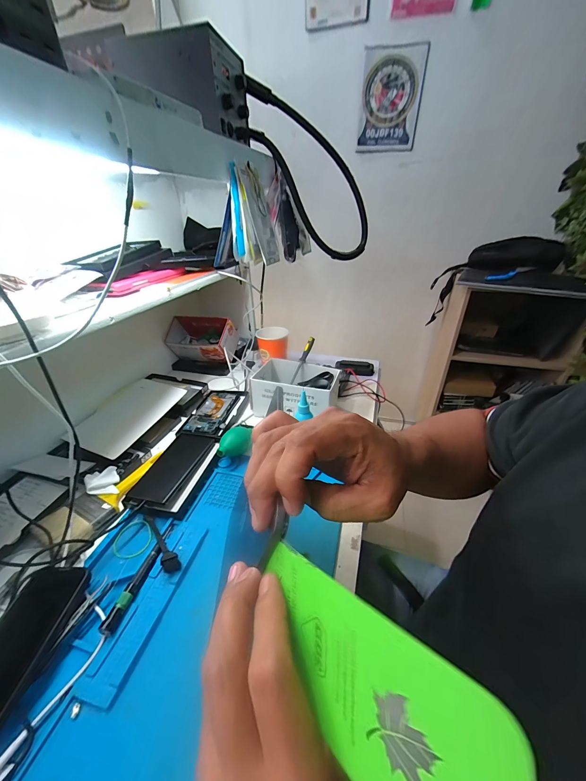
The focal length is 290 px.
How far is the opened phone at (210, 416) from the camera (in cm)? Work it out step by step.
Opposite edges: (179, 431), (241, 393)
Physical size across the view: about 16.5 cm
Size in the image = sqrt((241 - 179)^2 + (431 - 393)^2) = 73 px
Distance from the camera = focal length * physical size / size in the image = 290 * 16.5 / 73 = 65.5 cm
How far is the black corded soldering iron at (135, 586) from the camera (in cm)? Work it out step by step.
Opposite edges: (172, 526), (101, 634)
Physical size across the view: about 16.3 cm
Size in the image = sqrt((172 - 101)^2 + (634 - 526)^2) = 129 px
Distance from the camera = focal length * physical size / size in the image = 290 * 16.3 / 129 = 36.6 cm
